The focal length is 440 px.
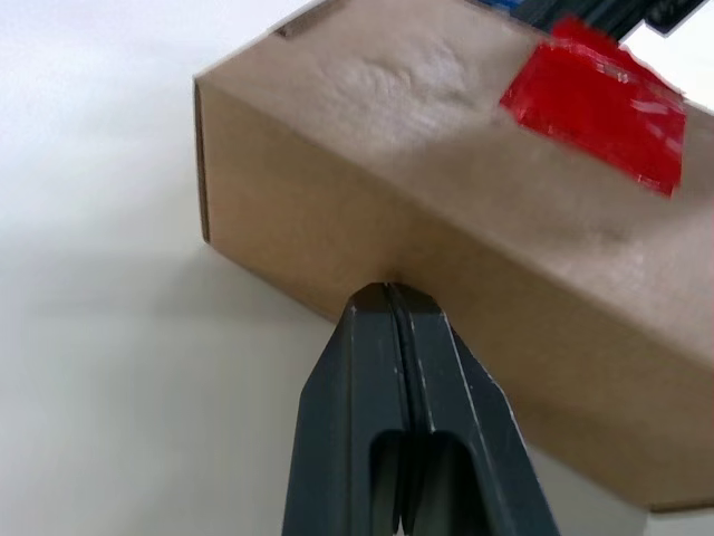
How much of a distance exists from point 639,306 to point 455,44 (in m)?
0.081

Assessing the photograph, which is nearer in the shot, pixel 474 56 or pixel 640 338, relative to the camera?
pixel 640 338

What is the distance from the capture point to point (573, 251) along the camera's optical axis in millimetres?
81

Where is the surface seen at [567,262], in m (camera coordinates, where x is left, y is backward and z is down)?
(-0.038, -0.079, -0.001)

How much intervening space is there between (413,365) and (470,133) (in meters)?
0.058

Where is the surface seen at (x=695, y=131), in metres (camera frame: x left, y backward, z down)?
(-0.090, -0.116, -0.037)

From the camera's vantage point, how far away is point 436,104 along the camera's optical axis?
100mm

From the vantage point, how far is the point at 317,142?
0.271ft

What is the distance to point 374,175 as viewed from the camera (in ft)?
0.270

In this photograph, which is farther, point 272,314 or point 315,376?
point 272,314

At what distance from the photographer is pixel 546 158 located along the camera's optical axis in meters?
0.100

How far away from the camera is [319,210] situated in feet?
0.303

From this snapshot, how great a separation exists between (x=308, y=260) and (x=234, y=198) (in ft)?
0.074

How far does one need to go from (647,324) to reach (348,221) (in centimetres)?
5.7

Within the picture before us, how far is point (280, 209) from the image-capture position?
9.7cm

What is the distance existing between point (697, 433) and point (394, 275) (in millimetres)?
66

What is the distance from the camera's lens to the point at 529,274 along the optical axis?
0.078 m

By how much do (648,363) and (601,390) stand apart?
1.2 cm

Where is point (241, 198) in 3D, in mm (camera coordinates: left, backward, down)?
(26, -101, -16)

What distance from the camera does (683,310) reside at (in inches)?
3.11

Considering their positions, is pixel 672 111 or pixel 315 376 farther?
pixel 672 111
